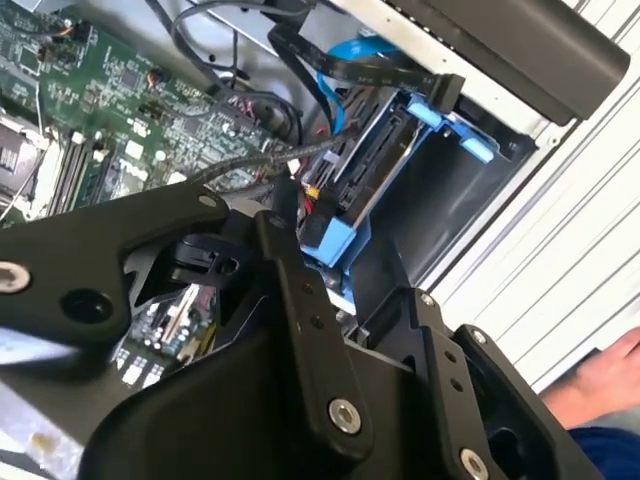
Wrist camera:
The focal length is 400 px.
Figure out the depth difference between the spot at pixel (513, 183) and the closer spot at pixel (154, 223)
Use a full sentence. Along the optical axis, the spot at pixel (513, 183) is offset behind the spot at pixel (154, 223) by 10.0 cm.
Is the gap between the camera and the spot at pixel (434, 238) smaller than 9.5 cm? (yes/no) No.
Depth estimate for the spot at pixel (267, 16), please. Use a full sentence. The range from the camera to the spot at pixel (267, 16) is 22.7 cm.
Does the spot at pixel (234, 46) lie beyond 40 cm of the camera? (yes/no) No.
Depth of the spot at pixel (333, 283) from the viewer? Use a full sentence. The depth of the spot at pixel (333, 283) is 23.6 cm.
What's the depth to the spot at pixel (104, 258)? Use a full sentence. From the lens, the spot at pixel (104, 258) is about 7.4 cm away.
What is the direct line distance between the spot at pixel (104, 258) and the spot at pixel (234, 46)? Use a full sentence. Measured in 3D, the distance from the spot at pixel (104, 258) to the spot at pixel (234, 46) is 28.2 cm.
